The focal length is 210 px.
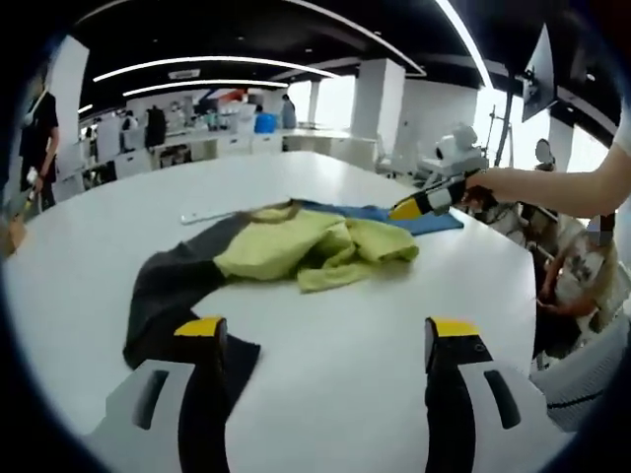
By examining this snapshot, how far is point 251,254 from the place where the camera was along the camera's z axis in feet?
0.83

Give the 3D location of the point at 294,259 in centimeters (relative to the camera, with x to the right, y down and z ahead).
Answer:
(-3.7, 3.3, 25.7)

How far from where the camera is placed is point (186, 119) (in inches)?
161.18

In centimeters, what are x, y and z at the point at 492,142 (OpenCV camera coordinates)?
(299.6, -161.4, 256.2)

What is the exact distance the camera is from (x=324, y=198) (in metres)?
0.52

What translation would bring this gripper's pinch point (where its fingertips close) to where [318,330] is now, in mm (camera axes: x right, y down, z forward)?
(-3, 50, 75)

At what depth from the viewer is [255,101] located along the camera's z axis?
4.61m

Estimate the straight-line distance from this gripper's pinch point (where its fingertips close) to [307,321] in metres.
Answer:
0.10

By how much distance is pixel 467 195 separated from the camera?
0.865 ft

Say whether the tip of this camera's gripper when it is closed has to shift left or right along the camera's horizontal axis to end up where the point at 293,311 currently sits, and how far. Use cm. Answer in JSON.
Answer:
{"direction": "left", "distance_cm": 3.2}

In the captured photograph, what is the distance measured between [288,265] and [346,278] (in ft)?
0.25

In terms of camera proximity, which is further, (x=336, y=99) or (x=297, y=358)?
(x=336, y=99)

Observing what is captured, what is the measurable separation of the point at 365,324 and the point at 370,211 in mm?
304

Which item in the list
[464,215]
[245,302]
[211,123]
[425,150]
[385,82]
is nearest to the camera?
[245,302]

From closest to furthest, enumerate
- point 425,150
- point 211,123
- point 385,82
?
point 425,150 < point 385,82 < point 211,123

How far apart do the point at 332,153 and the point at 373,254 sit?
9.358 ft

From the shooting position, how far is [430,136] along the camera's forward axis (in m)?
3.73

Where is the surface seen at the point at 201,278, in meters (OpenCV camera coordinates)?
(-0.153, 0.057, 0.225)

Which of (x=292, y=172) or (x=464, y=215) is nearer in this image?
(x=464, y=215)

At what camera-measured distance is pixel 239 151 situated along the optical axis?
202.1 cm

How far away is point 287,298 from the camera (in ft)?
0.77

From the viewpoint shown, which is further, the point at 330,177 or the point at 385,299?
the point at 330,177

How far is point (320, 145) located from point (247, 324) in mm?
2969

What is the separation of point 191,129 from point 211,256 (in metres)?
5.64

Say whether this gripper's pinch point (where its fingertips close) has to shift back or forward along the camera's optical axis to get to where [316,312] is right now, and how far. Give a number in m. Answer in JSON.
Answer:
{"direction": "forward", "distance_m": 0.096}

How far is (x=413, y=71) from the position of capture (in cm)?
324.8

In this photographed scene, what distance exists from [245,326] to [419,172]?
2557mm
